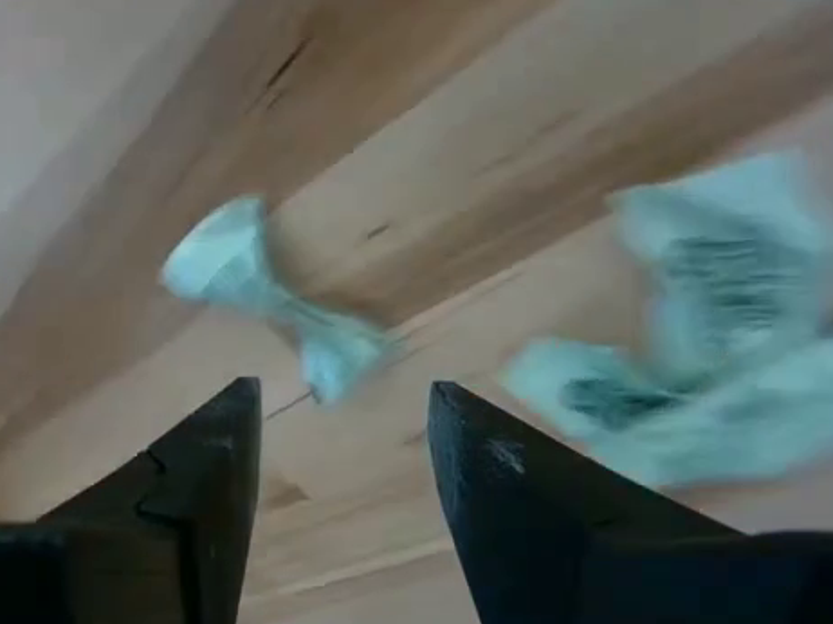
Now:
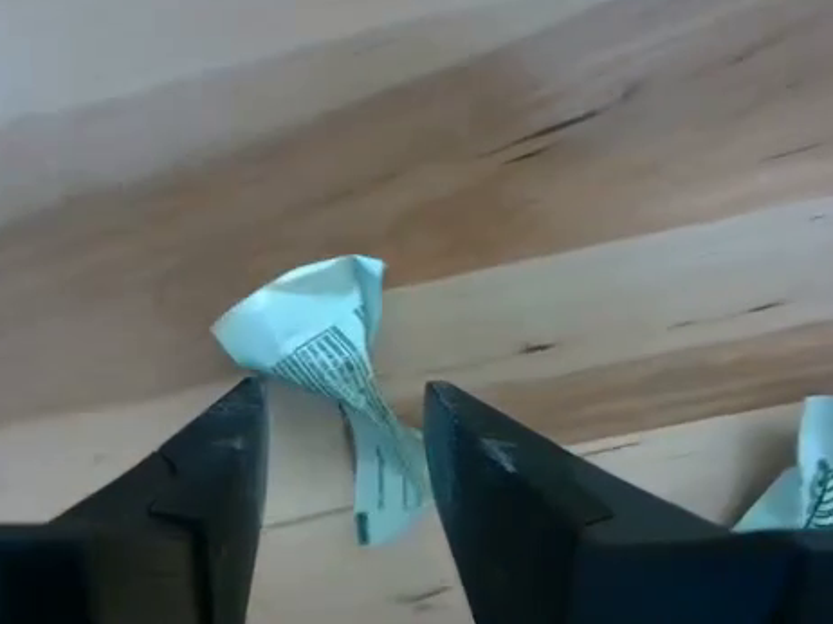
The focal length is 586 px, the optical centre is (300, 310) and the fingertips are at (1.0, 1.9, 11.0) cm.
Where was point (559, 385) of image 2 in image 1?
[413, 251]
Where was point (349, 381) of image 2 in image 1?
[253, 294]
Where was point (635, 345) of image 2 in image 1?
[460, 197]
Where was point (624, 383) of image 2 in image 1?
[470, 231]
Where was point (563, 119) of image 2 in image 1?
[280, 66]
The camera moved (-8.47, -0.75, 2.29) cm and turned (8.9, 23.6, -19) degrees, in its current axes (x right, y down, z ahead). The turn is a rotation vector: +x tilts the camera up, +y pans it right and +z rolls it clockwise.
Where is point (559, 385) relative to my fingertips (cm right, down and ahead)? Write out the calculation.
Match in image 1: (413, 251)
Lens distortion: small
Corrected for the turn = (413, 251) rotated by (-8.9, -23.6, 19) degrees = (170, 342)
Parallax in x = 170 - 559 = -389 px
Pixels from centre = 170 - 300 = -130 px
Depth = (focal length * move right - pixels from centre * move ahead) / parallax = (586 * (-8.47) - (-130) * 2.29) / (-389) = (-4963.42 - (-297.7)) / (-389) = -4665.72 / (-389) = 12.0 cm
Right of the camera = (x - centre x) * depth / focal length = (559 - 300) * 12.0 / 586 = 5.3 cm
Down from the camera = (y - centre y) * depth / focal length = (385 - 310) * 12.0 / 586 = 1.5 cm
Offset = (right, down, depth) - fingertips = (5.3, 1.5, 12.0) - (1.0, 1.9, 11.0) = (4.3, -0.4, 1.0) cm
Between the fingers? maybe
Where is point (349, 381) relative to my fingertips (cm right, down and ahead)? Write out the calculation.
Match in image 1: (253, 294)
Lens distortion: small
Corrected for the turn = (253, 294) rotated by (-8.9, -23.6, 19) degrees = (-18, 328)
Parallax in x = -18 - 349 = -367 px
Pixels from centre = -18 - 300 = -318 px
Depth = (focal length * move right - pixels from centre * move ahead) / parallax = (586 * (-8.47) - (-318) * 2.29) / (-367) = (-4963.42 - (-728.22)) / (-367) = -4235.2 / (-367) = 11.5 cm
Right of the camera = (x - centre x) * depth / focal length = (349 - 300) * 11.5 / 586 = 1.0 cm
Down from the camera = (y - centre y) * depth / focal length = (381 - 310) * 11.5 / 586 = 1.4 cm
Offset = (right, down, depth) - fingertips = (1.0, 1.4, 11.5) - (1.0, 1.9, 11.0) = (0.0, -0.5, 0.5) cm
Between the fingers? maybe
